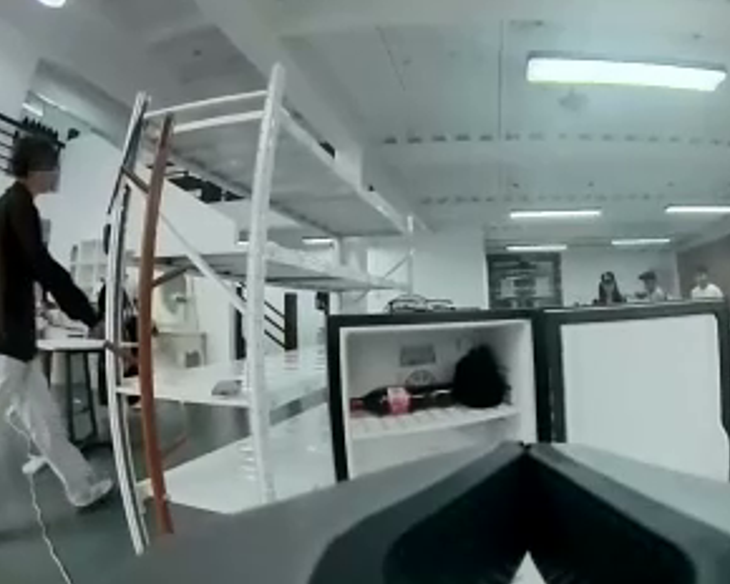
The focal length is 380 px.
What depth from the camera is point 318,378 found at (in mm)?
1490

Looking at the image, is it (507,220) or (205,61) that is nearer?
(205,61)

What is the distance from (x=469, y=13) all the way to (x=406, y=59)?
79.6 centimetres

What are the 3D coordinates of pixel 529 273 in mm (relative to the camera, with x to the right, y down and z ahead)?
(2093, -226, 4588)

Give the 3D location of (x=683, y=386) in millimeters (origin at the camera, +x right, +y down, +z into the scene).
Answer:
(608, 212, 568)

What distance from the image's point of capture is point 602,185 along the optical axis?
153.02 inches

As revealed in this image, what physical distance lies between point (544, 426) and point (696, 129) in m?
3.588

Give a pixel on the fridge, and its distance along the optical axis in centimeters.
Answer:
(441, 378), 90.8 centimeters

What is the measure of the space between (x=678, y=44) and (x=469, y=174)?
9.087 ft

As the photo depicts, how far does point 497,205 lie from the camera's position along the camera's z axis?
456.1 cm

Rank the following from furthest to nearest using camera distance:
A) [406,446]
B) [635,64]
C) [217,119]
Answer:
[635,64]
[217,119]
[406,446]

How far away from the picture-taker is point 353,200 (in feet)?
6.812

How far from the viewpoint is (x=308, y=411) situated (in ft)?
8.655

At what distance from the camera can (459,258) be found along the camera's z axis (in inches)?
193.67

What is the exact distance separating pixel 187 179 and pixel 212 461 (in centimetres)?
650.8

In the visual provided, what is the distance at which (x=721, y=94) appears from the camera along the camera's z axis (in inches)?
71.06

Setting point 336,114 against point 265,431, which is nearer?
point 265,431

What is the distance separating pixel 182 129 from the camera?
1.327 meters
